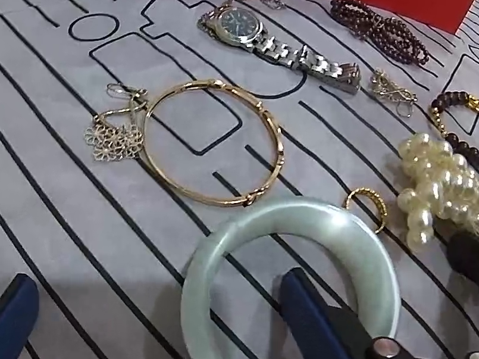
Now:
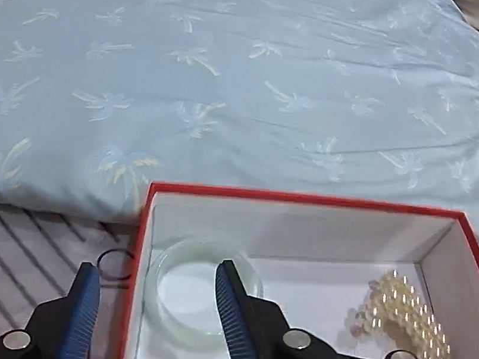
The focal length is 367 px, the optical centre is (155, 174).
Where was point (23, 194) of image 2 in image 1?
out of view
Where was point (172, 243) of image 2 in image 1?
out of view
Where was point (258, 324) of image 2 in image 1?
on the gripper
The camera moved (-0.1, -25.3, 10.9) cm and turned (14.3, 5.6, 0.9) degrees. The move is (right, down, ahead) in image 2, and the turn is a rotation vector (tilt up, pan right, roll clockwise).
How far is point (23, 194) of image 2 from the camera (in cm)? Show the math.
Match in image 1: out of view, so can't triangulate
Depth by eye ≈ 23.5 cm
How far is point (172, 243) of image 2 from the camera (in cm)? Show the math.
Match in image 1: out of view, so can't triangulate
Depth by eye ≈ 23.2 cm
